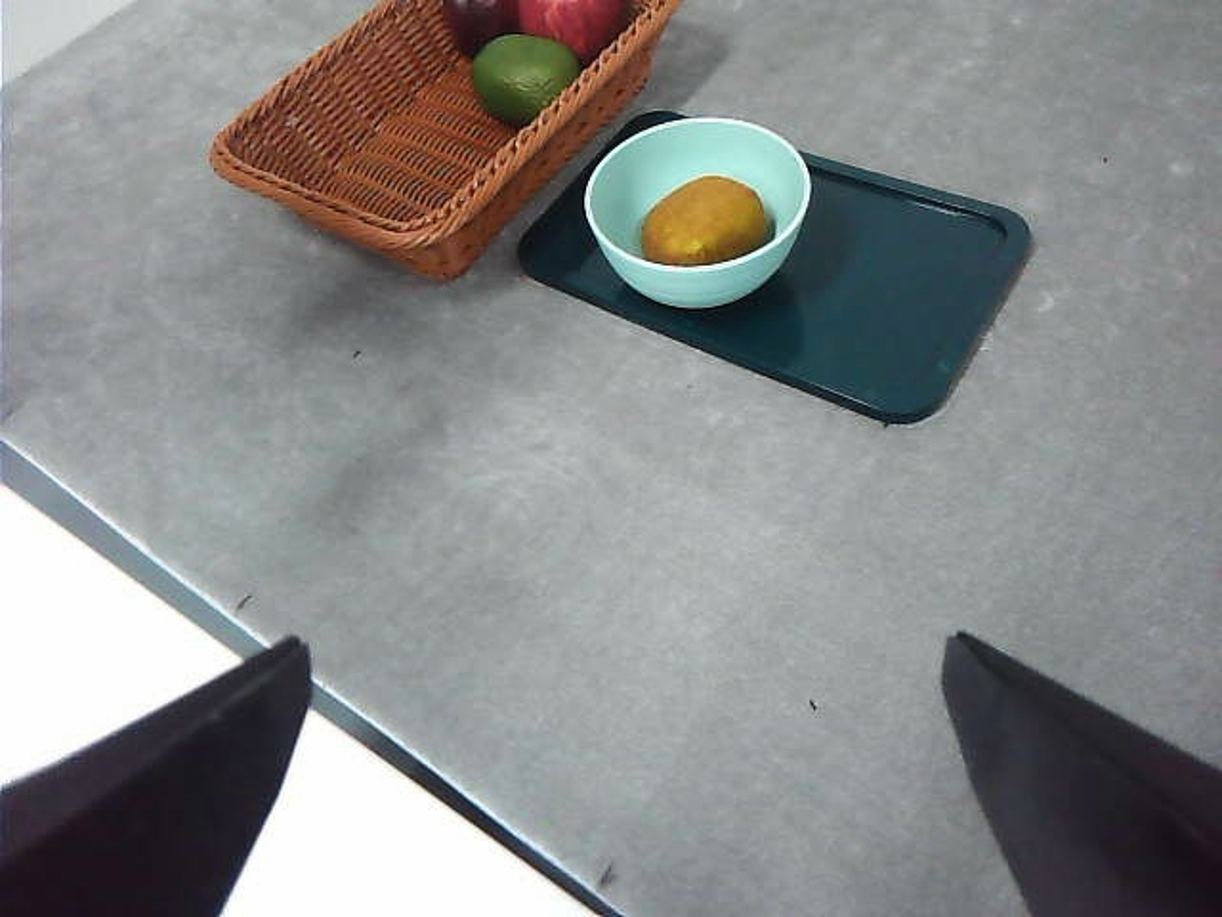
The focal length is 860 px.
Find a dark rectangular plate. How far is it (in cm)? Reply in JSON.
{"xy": [898, 285], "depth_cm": 47.8}
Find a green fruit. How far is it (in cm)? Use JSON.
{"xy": [522, 75], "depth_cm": 54.0}
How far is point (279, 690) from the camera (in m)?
0.114
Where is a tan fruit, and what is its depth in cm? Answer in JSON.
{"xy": [707, 220], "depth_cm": 46.2}
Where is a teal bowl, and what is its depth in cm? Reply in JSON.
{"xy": [673, 270], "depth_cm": 44.0}
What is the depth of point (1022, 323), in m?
0.457
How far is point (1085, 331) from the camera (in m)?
0.449
